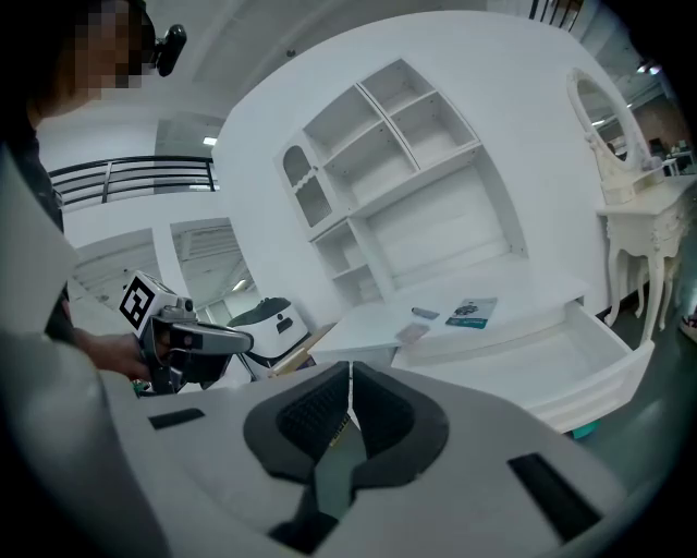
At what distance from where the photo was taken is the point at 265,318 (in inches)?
44.72

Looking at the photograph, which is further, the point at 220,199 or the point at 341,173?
the point at 220,199

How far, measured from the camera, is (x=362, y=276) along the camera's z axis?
1156mm

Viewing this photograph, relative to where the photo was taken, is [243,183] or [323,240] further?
[243,183]

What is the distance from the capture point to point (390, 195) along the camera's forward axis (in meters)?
0.762

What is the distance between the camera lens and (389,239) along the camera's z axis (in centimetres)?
99.6

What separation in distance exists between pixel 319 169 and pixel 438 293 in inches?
34.18

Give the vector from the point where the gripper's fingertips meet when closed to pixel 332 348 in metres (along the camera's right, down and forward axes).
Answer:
(-0.063, 0.227, 0.534)

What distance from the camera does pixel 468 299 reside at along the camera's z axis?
1.602ft

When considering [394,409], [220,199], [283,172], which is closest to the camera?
[394,409]

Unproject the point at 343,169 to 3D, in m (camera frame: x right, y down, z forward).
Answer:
(-0.039, -0.676, 0.902)

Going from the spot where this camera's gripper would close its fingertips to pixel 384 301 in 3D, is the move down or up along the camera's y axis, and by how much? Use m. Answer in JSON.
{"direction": "down", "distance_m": 0.064}

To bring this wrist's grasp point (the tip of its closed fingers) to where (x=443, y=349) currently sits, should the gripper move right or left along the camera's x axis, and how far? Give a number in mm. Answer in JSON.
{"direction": "right", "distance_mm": 317}

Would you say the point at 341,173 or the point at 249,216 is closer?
the point at 341,173

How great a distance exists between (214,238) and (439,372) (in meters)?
3.368

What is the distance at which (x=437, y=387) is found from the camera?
0.208 feet

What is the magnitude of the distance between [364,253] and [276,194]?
3.662 ft

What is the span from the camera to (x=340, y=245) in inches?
45.94

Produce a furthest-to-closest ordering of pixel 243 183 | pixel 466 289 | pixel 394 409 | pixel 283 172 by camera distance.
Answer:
pixel 243 183 > pixel 283 172 > pixel 466 289 > pixel 394 409

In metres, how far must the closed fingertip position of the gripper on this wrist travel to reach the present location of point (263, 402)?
0.062

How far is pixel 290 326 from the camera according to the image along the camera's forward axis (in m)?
1.285

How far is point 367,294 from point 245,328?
3.063ft

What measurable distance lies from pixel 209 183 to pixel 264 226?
1584mm

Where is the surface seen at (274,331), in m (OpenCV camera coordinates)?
(-0.563, 0.394, 1.146)

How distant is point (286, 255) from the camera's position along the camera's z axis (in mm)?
1483

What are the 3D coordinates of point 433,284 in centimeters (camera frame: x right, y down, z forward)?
(43.1, 2.8, 79.1)

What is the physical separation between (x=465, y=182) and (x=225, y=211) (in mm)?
2626
